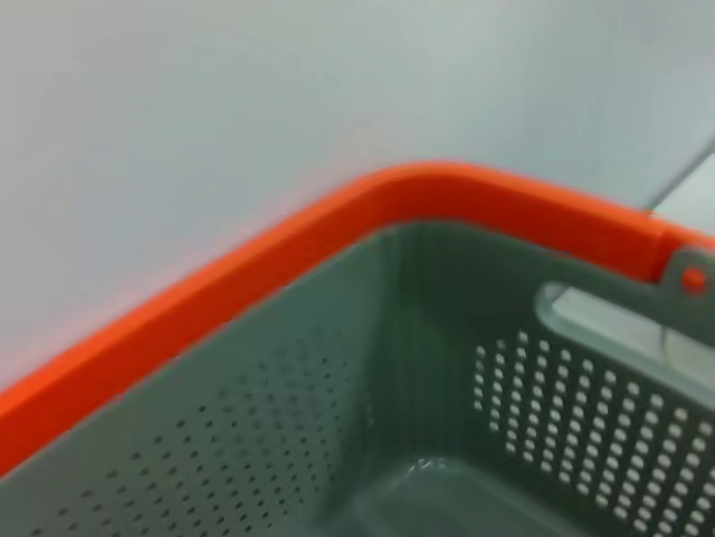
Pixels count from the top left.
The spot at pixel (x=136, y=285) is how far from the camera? approximately 23.8 cm
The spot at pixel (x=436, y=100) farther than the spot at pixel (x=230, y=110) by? approximately 7.3 cm
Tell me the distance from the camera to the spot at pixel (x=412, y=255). approximately 30.7 cm
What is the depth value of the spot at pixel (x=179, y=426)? approximately 26.7 cm
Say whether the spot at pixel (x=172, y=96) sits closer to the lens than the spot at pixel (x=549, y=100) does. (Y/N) Y
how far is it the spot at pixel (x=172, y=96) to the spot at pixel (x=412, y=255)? approximately 13.3 cm
